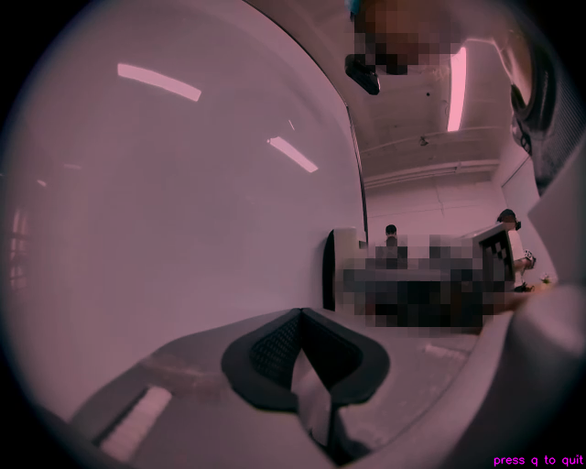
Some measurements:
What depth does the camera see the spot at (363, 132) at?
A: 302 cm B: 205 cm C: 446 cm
B
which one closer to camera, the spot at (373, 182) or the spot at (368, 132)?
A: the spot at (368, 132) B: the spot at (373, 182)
A
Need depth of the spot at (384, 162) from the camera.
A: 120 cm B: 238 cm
B
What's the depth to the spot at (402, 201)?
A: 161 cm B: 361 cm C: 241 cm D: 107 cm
C
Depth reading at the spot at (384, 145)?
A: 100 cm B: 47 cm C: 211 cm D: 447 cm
C
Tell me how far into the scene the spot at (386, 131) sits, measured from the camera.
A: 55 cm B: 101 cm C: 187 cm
C
